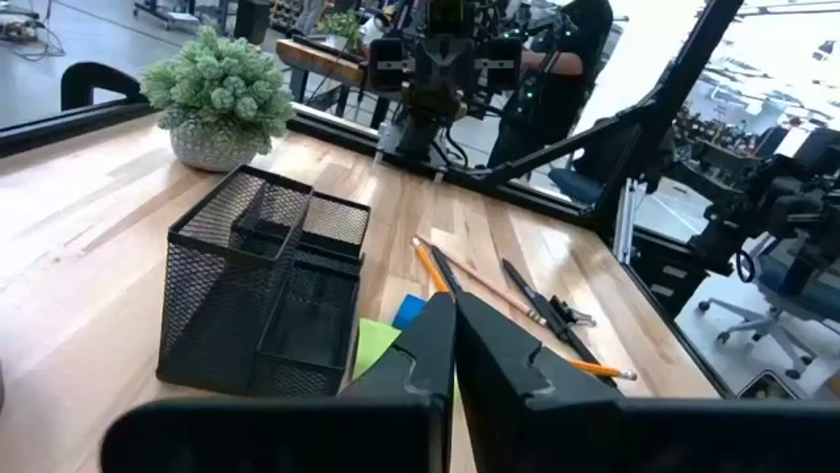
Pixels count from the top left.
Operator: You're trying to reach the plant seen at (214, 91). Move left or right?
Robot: Left
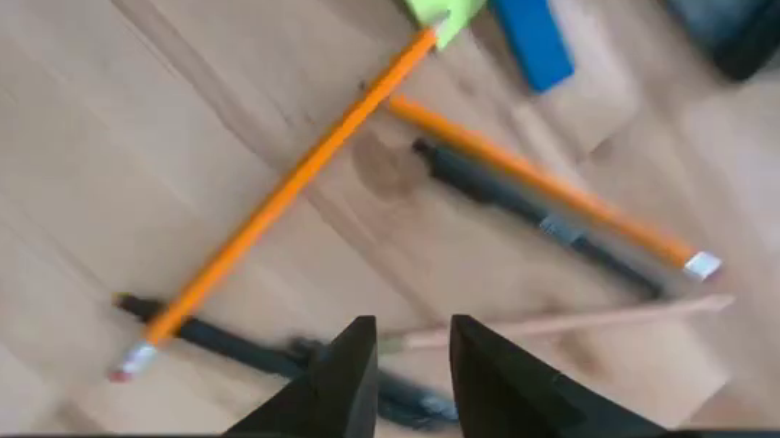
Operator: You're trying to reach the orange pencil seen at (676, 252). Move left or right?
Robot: Right
